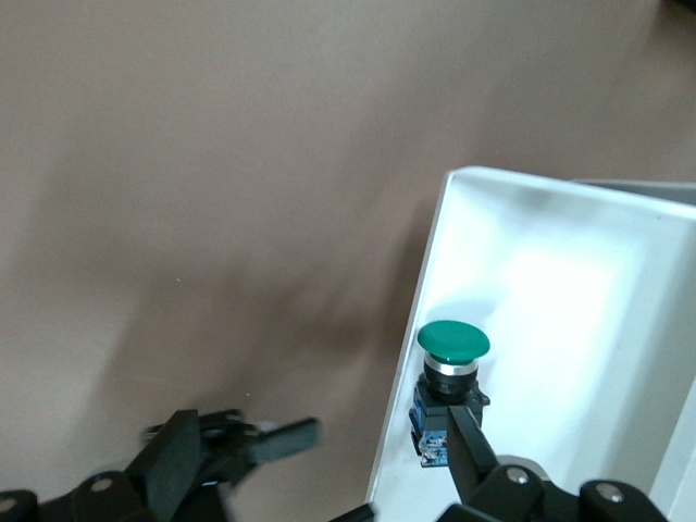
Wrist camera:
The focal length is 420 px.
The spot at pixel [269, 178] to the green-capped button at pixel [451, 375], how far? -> 182 mm
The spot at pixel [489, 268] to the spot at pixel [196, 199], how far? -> 206 mm
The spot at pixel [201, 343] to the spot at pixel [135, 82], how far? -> 192 mm
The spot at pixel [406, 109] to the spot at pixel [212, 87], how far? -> 133 mm
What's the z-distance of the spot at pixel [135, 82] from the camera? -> 280 mm
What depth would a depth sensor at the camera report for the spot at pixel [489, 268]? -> 236 mm
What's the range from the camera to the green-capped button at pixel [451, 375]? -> 221 mm
